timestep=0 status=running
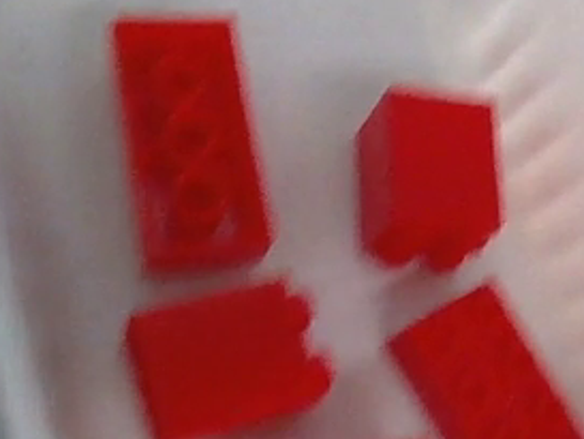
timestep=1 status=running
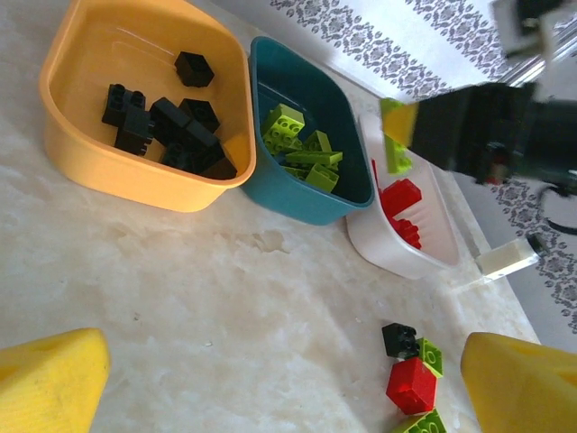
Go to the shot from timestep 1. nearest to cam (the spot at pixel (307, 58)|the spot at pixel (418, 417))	The spot at pixel (418, 417).
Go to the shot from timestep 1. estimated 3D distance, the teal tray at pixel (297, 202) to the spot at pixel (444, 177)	56.4 centimetres.
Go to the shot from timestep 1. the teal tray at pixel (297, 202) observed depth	36.3 centimetres.
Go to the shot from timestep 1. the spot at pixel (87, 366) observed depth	8.5 centimetres.
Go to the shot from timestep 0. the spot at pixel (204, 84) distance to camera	22.6 centimetres.
